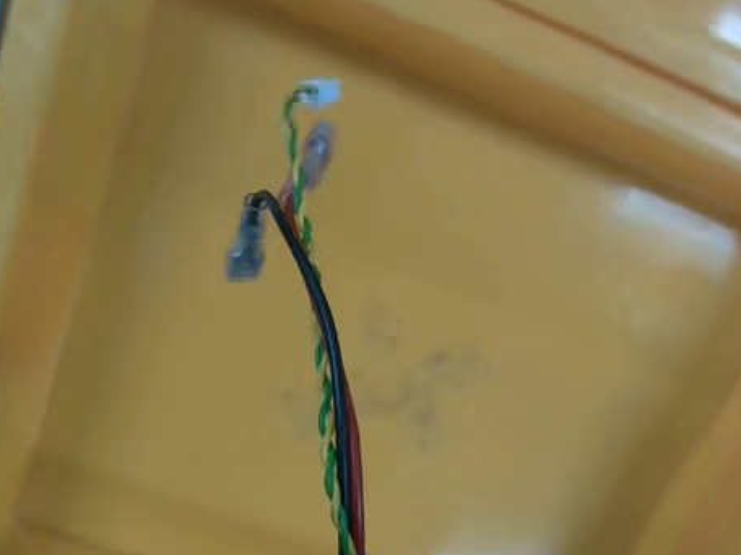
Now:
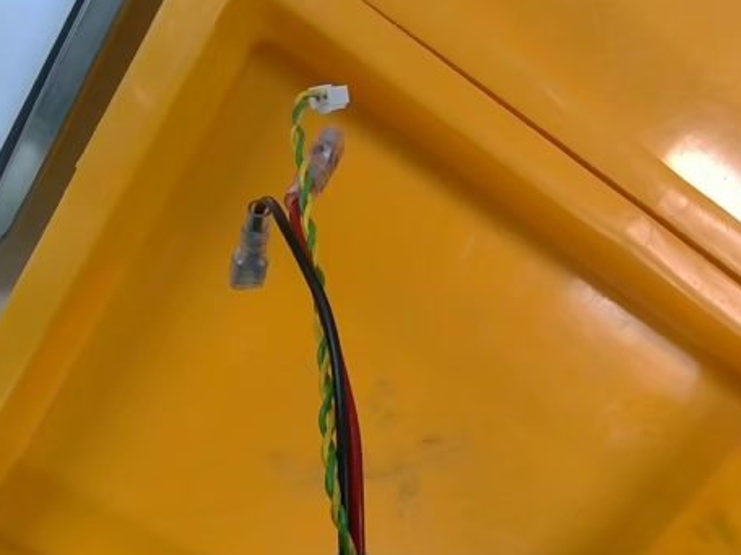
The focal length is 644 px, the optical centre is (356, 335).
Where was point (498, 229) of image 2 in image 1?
[464, 118]
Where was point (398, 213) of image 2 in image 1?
[353, 122]
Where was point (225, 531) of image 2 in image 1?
[247, 487]
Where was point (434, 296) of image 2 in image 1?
[410, 204]
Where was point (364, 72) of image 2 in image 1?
out of view
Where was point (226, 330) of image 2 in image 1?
[203, 280]
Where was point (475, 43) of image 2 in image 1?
out of view
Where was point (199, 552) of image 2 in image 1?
[227, 512]
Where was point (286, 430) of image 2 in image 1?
[286, 374]
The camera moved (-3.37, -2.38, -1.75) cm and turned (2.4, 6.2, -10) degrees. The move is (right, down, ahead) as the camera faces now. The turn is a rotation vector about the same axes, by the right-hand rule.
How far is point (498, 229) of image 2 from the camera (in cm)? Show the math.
In image 1: (464, 118)
Lens distortion: small
With the camera's turn undone = (464, 118) rotated by (-2.4, -6.2, 10) degrees = (425, 166)
Parallax in x = 425 - 498 = -73 px
Pixels from centre = 425 - 356 = 69 px
Depth = (focal length * move right - pixels from centre * move ahead) / parallax = (644 * (-3.37) - 69 * (-1.75)) / (-73) = (-2170.28 - (-120.75)) / (-73) = -2049.53 / (-73) = 28.1 cm
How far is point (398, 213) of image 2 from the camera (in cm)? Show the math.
In image 1: (353, 122)
Lens distortion: small
With the camera's turn undone = (353, 122) rotated by (-2.4, -6.2, 10) degrees = (318, 147)
Parallax in x = 318 - 398 = -80 px
Pixels from centre = 318 - 356 = -38 px
Depth = (focal length * move right - pixels from centre * move ahead) / parallax = (644 * (-3.37) - (-38) * (-1.75)) / (-80) = (-2170.28 - 66.5) / (-80) = -2236.78 / (-80) = 28.0 cm
